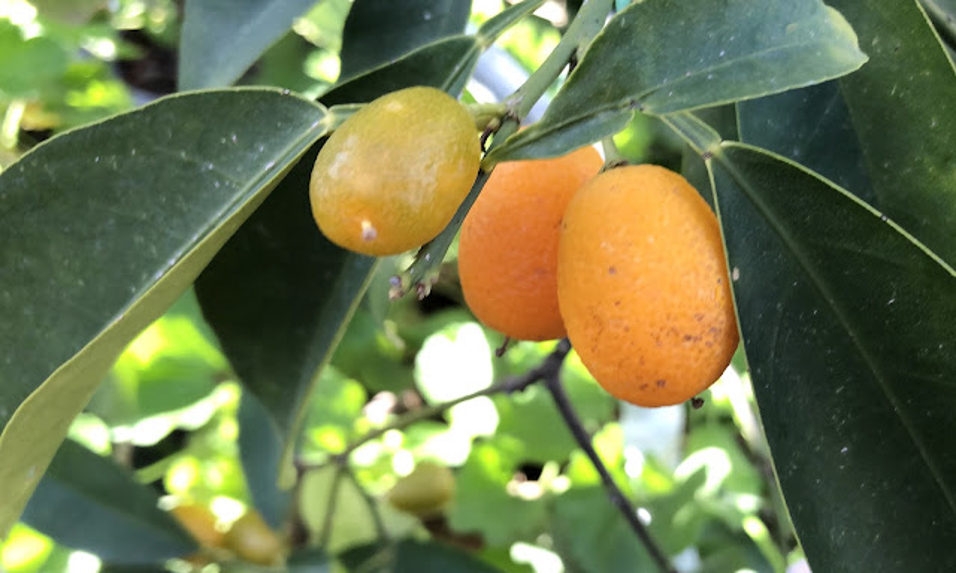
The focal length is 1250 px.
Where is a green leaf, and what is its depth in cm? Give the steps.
Location: (299, 270)
Edge pixels: (277, 472), (429, 47)
Apparent span = sqrt((429 - 277)**2 + (472 - 47)**2) = 451 px
Actual span ~ 7.1 cm
Distance from the camera = focal length * actual span / apparent span = 1250 * 7.1 / 451 = 19.7 cm
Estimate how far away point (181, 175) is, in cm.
16.5
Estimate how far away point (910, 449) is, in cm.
16.5
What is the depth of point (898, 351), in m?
0.163
